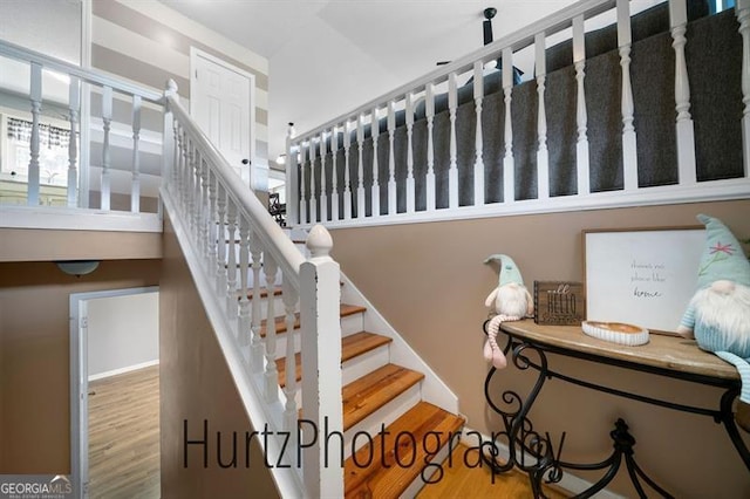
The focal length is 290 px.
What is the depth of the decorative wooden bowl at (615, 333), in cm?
98.7
